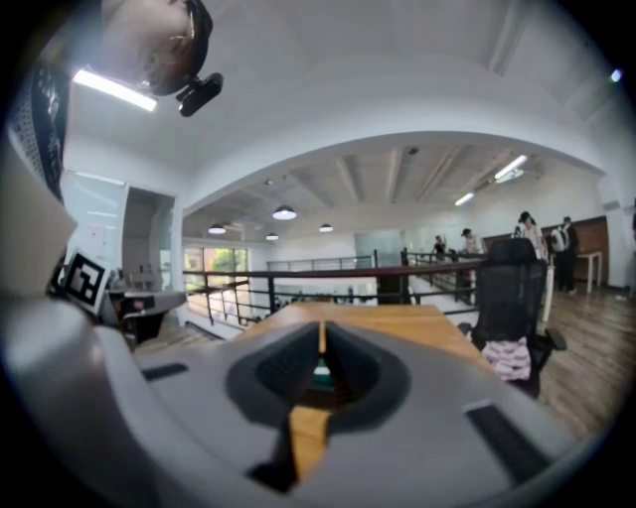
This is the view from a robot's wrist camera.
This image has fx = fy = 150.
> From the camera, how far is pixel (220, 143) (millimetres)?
1969 millimetres
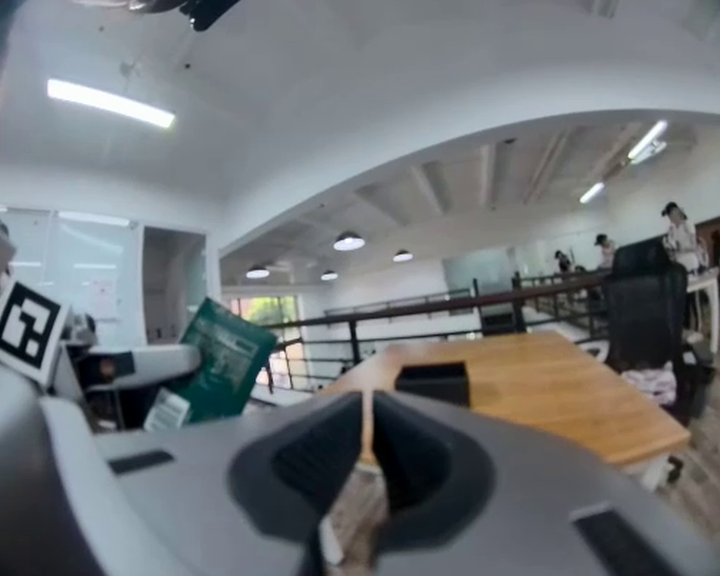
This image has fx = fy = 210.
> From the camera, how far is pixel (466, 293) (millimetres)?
6281 millimetres
